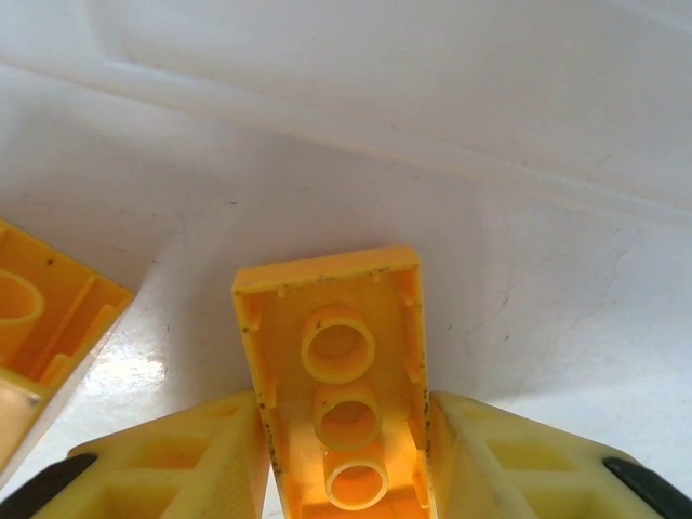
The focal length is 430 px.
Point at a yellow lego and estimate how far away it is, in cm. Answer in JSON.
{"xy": [341, 378], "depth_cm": 8.0}
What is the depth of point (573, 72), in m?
0.076
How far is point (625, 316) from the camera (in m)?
0.097
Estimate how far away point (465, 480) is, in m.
0.066
